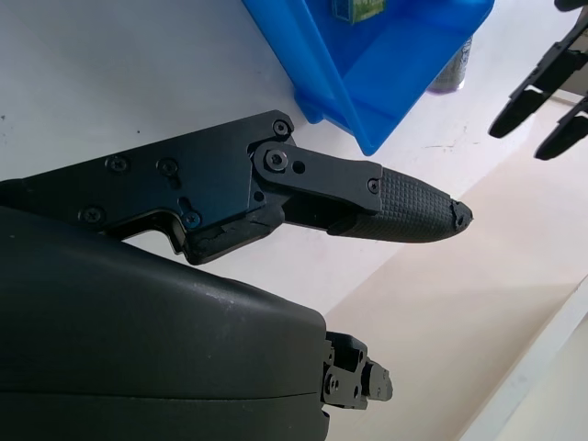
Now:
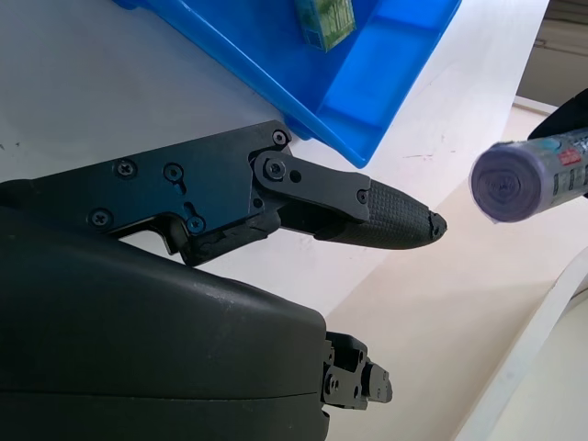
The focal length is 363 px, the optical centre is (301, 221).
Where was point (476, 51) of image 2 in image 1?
[506, 37]
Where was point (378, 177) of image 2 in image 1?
[391, 165]
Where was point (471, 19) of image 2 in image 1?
[503, 1]
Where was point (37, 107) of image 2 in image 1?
[26, 81]
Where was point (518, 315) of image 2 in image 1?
[535, 317]
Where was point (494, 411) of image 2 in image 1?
[503, 415]
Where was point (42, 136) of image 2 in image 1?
[33, 112]
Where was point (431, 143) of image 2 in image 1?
[452, 134]
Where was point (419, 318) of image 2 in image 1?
[431, 314]
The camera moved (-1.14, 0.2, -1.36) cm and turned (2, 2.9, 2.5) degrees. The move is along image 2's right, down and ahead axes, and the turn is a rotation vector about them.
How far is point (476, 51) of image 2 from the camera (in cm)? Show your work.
Same point in image 1: (506, 37)
Lens distortion: small
With the camera's turn undone = (506, 37) rotated by (-2, -2.9, -2.5) degrees = (472, 49)
Shift in x = 472 - 476 = -4 px, too small to triangulate
Depth by eye ≈ 51.9 cm
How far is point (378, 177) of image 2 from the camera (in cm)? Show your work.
Same point in image 1: (391, 165)
Lens distortion: small
With the camera's turn undone = (391, 165) rotated by (-2, -2.9, -2.5) degrees = (369, 175)
Shift in x = 369 - 378 = -9 px, too small to triangulate
Depth by eye ≈ 49.2 cm
